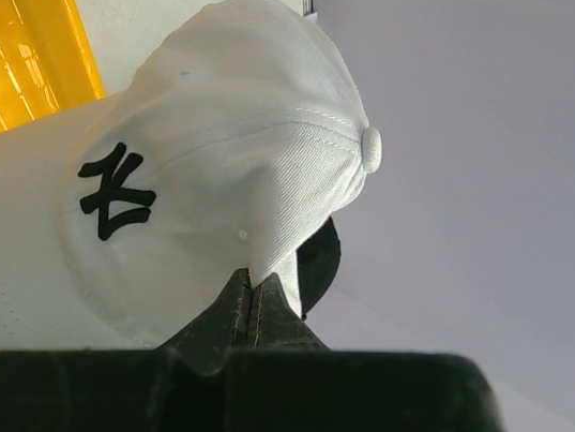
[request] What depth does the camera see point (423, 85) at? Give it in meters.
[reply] That's 0.67 m.
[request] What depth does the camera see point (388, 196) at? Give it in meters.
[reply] That's 0.87 m.
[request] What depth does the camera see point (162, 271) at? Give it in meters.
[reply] That's 0.18 m.
